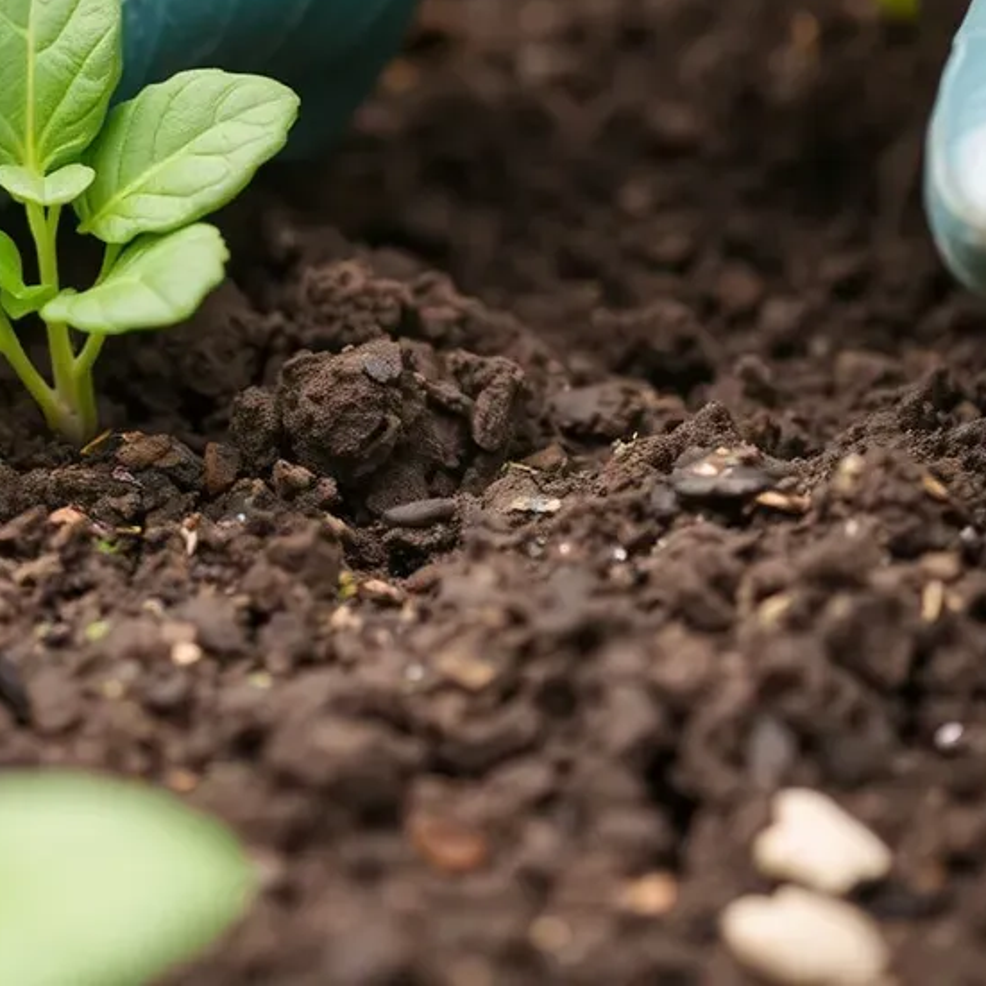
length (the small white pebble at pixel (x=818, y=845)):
1.3 cm
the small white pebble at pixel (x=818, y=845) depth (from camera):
34.6 cm
